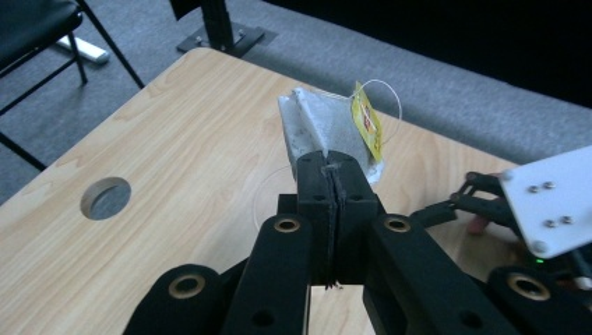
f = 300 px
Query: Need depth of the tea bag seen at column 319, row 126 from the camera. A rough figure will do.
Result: Maybe 13cm.
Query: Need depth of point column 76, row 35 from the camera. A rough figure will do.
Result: Maybe 160cm.
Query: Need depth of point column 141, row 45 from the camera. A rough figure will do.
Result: Maybe 151cm.
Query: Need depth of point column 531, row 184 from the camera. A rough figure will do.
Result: Maybe 18cm.
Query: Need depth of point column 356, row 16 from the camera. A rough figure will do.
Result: Maybe 111cm.
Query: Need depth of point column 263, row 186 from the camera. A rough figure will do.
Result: Maybe 32cm.
